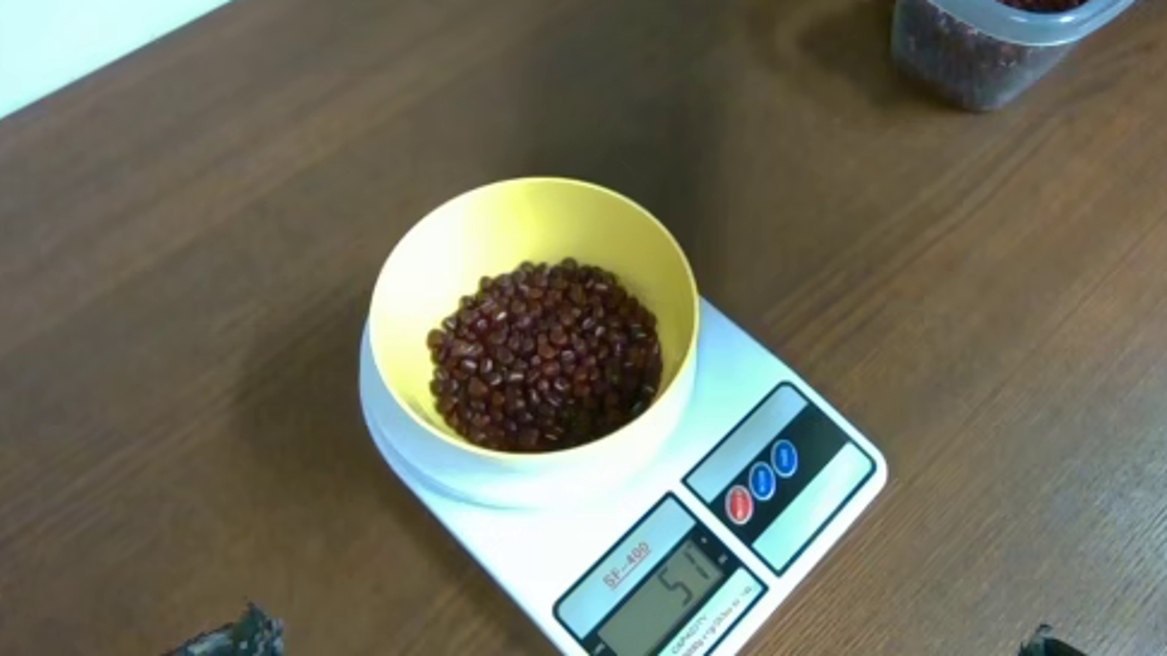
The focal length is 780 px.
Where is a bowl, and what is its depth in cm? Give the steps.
Position in the image: (546, 219)
Edges: (511, 182), (564, 497)
Size in pixels = √((564 − 511)² + (497 − 182)²) = 319 px
Physical size ≈ 12.7 cm
Depth = focal length × physical size ÷ size in pixels = 780 × 12.7 ÷ 319 = 31.1 cm
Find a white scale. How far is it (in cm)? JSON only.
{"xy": [647, 573], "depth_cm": 30.8}
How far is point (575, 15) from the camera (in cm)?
48.1
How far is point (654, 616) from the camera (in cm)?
30.3
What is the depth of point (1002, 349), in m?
0.381
